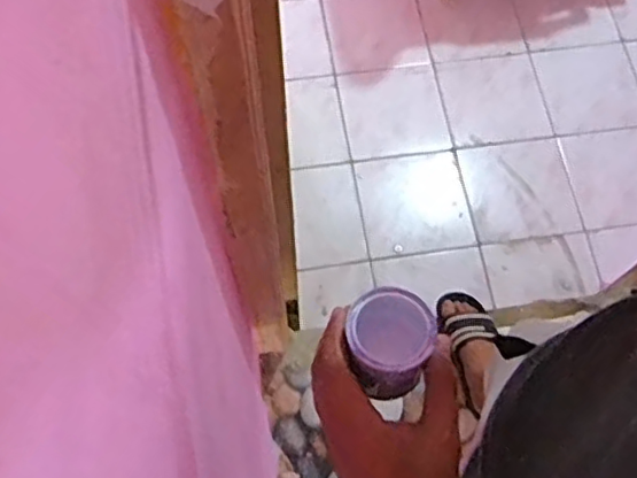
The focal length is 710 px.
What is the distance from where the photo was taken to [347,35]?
2.157 m

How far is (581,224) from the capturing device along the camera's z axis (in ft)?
6.526

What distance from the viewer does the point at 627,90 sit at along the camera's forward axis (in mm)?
2077

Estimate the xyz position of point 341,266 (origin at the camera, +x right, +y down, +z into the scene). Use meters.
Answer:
(0.062, 0.073, 1.920)

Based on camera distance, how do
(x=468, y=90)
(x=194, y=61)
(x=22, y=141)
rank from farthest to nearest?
(x=468, y=90), (x=194, y=61), (x=22, y=141)

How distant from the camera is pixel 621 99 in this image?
2084 millimetres

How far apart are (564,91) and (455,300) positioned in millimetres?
927

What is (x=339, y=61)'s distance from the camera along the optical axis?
7.063ft

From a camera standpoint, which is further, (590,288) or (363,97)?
(363,97)

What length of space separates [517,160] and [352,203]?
1.652 feet

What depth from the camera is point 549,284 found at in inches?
76.03

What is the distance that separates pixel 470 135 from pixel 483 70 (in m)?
0.209

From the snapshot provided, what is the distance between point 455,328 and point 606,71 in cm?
106.7

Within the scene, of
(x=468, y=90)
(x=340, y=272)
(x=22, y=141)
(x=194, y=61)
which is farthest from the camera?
(x=468, y=90)

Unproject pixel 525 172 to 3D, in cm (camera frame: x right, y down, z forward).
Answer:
(59.8, -19.1, 204.9)

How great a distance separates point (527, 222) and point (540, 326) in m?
0.542

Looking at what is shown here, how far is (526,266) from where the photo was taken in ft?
6.370

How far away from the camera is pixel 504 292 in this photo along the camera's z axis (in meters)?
1.927

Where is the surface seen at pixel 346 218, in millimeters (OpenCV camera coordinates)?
(77, -56, 1983)

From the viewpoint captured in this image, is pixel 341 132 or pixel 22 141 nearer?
pixel 22 141

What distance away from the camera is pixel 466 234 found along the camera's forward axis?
77.61 inches

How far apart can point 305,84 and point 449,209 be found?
0.570 meters
